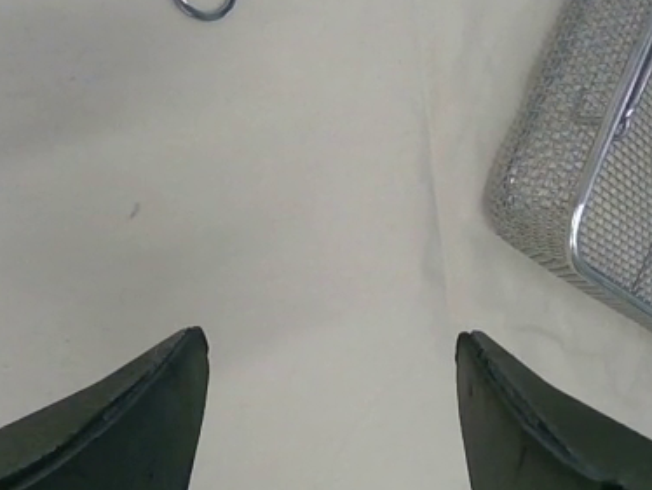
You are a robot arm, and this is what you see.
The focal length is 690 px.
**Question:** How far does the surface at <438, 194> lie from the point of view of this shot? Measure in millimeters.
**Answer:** 348 mm

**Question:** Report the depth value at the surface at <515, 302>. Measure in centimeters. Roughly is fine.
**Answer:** 39 cm

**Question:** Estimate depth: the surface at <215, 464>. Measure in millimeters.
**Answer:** 312 mm

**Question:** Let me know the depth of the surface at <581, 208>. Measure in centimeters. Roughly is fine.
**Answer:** 31 cm

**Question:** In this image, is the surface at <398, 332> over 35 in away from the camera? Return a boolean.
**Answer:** false

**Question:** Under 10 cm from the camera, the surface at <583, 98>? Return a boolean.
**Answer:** false

